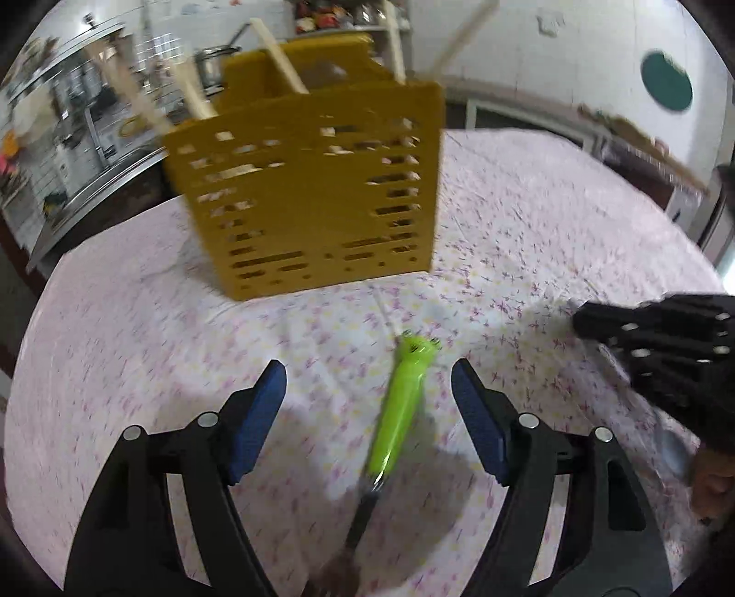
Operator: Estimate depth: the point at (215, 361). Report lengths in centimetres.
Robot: Somewhere near 16.3 cm.
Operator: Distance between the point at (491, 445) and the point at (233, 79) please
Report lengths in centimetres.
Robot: It's about 25.0 cm.
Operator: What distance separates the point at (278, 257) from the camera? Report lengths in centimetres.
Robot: 18.0 cm or so.
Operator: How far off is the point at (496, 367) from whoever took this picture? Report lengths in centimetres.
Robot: The camera is 15.3 cm from the point at (496, 367).
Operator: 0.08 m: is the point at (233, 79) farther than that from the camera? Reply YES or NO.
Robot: YES.
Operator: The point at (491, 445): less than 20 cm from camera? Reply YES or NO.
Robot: YES.
